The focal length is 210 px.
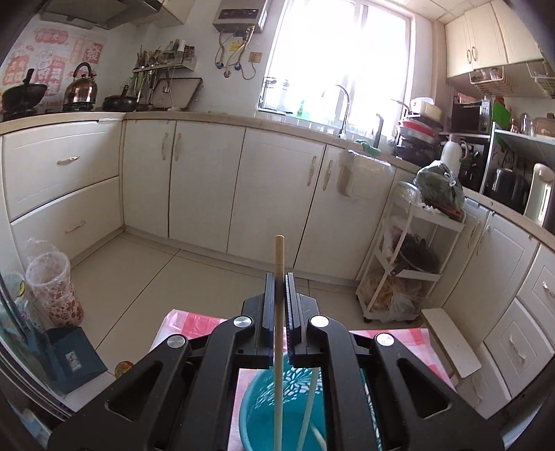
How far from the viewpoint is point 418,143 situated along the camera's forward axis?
3.605 feet

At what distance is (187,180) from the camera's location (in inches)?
40.25

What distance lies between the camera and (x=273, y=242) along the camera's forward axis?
43.98 inches

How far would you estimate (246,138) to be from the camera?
3.047 ft

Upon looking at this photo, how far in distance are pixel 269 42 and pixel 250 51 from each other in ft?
0.53

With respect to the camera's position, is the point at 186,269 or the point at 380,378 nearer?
the point at 380,378

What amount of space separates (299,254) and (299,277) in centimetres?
15.6

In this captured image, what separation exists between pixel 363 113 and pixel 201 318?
1.64 meters

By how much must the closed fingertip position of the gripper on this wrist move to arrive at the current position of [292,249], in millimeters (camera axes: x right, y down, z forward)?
(90, 94, 995)

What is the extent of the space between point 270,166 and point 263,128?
7.16 inches

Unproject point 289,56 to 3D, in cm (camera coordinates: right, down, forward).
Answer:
(10.1, -126.1, 123.5)

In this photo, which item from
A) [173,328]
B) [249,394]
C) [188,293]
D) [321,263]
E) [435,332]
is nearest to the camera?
[249,394]

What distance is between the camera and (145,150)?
96.5cm

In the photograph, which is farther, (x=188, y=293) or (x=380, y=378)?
(x=188, y=293)

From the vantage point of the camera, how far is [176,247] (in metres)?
1.19

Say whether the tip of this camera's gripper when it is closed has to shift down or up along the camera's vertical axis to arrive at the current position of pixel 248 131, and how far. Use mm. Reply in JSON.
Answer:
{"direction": "up", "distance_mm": 466}

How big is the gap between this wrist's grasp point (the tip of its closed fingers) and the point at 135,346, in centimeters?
81.2

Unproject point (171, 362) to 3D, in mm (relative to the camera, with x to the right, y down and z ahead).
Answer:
(-36, 47, 56)

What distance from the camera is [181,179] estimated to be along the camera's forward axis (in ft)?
3.35

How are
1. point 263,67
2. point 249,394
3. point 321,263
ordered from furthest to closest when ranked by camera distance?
1. point 263,67
2. point 321,263
3. point 249,394

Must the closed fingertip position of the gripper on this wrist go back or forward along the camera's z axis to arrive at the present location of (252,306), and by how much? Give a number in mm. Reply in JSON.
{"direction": "back", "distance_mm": 36}

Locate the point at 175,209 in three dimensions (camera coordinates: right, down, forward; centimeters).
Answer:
(-55.3, -8.9, 108.8)

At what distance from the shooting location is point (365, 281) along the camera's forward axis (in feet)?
3.48

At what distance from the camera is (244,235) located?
3.664 ft

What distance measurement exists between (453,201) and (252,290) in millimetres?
1044

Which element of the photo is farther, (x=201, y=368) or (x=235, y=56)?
(x=235, y=56)

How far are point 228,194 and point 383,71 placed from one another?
1.53 m
